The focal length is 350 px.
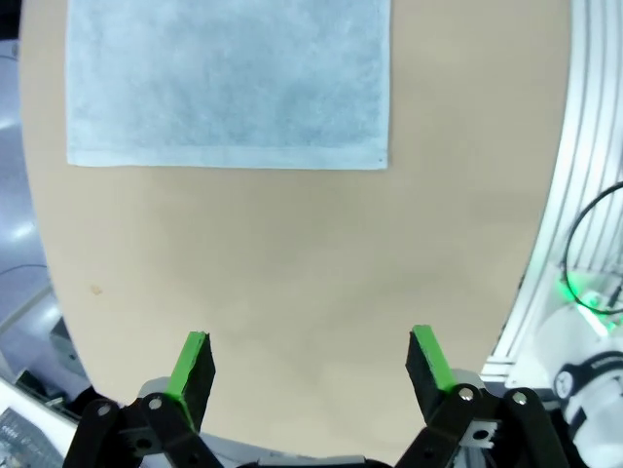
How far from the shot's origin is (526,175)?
0.873 ft

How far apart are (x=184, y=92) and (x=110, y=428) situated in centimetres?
28.6

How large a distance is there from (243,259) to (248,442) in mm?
338

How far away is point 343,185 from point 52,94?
1.143 ft

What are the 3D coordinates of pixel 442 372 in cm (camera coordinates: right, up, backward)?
(4.2, -4.2, -10.2)

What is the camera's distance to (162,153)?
1.034 feet

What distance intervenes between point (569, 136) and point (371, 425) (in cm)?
46.7

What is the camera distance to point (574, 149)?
0.36m

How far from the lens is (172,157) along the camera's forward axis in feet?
1.03

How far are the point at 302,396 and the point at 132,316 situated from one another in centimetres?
24.4

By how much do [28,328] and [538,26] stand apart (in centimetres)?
304.0

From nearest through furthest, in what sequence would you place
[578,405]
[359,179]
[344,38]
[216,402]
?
[344,38] < [359,179] < [578,405] < [216,402]

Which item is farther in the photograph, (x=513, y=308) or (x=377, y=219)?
(x=513, y=308)

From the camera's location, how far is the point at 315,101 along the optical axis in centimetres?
27.5

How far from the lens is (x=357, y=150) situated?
0.937ft

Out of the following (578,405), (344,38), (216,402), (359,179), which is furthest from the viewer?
(216,402)

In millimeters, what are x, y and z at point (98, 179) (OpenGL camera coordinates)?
(-234, 67, -340)

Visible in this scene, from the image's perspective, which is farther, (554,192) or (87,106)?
(554,192)

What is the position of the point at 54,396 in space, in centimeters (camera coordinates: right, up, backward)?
(-230.0, -140.6, -237.3)

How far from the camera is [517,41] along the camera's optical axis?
0.726 feet

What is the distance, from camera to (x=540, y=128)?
24.7 centimetres

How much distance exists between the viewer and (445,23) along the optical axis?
0.23 m

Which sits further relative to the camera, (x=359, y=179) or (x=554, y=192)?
(x=554, y=192)
